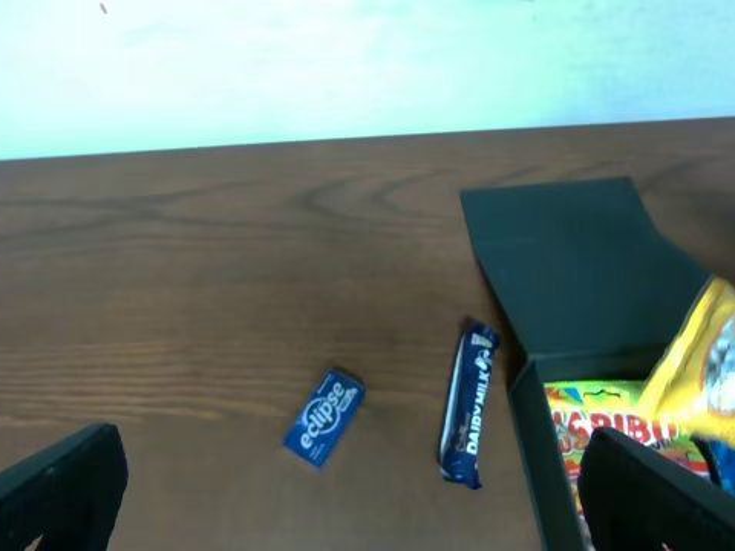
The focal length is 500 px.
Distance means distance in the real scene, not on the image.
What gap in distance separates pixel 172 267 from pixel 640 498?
0.533 metres

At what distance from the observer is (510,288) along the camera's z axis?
1.541ft

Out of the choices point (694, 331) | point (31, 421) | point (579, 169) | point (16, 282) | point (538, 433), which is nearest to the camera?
point (694, 331)

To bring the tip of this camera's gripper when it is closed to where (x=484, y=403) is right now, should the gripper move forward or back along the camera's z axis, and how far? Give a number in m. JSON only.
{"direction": "forward", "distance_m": 0.332}

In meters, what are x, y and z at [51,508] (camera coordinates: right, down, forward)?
(-0.048, 0.035, 0.072)

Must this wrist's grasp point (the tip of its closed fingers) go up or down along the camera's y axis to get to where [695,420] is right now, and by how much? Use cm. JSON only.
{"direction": "down", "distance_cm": 5.1}

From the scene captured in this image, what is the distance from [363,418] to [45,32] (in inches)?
20.99

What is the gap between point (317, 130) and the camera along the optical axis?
646 mm

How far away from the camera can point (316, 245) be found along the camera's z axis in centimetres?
55.1

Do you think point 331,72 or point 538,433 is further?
point 331,72

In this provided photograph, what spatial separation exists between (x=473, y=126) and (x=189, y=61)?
1.184 feet

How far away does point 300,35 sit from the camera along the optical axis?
551 mm

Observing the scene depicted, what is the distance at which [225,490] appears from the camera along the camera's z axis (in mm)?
419

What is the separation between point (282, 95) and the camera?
0.605 meters

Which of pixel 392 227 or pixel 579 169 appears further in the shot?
pixel 579 169

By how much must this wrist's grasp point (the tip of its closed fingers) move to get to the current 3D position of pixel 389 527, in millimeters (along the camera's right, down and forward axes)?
(22, 171, 308)

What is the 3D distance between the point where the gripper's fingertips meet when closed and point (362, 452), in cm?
36.0

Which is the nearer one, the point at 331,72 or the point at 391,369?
the point at 391,369

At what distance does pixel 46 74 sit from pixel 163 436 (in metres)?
0.442

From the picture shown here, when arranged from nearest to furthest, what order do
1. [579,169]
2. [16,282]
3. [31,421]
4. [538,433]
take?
[538,433]
[31,421]
[16,282]
[579,169]

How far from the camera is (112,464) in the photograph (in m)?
0.091

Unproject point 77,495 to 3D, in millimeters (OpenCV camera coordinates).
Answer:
(-48, 36, 79)

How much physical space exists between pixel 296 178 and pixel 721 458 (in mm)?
492

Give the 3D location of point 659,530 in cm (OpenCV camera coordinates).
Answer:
(4.2, 3.7, 7.3)

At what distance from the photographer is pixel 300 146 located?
0.634 m

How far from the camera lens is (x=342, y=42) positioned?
559 mm

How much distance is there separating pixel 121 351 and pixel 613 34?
0.640 meters
